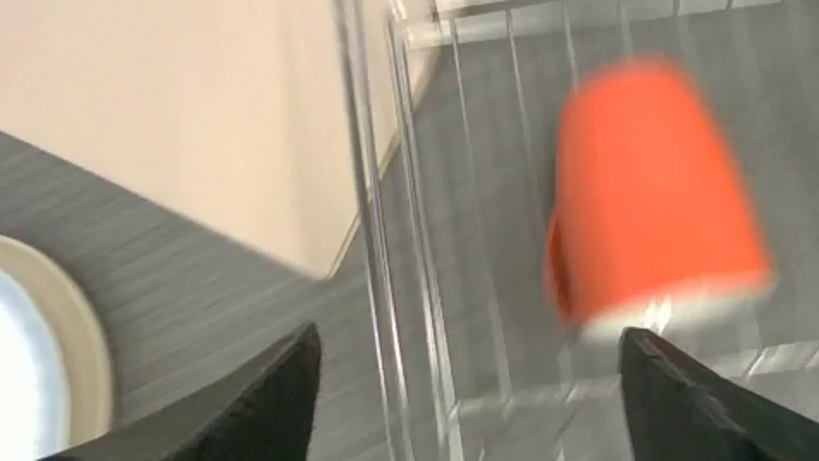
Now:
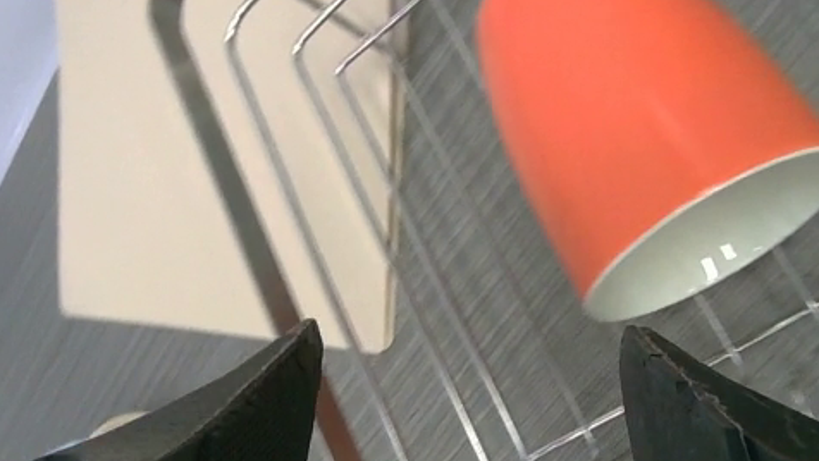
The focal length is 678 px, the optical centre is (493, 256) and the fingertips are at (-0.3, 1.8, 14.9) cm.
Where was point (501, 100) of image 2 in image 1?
[574, 164]
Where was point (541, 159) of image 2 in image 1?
[595, 220]
